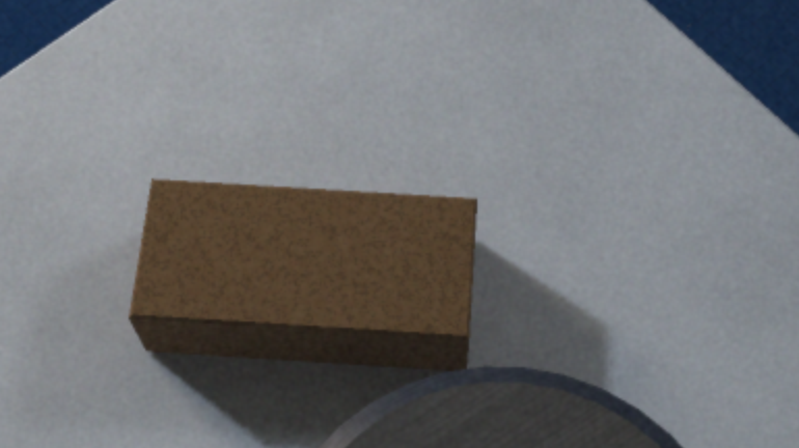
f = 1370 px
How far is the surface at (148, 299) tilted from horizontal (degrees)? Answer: 0 deg
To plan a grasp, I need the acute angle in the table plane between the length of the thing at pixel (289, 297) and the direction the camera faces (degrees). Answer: 84 deg
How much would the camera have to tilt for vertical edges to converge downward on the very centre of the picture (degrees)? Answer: 26 deg
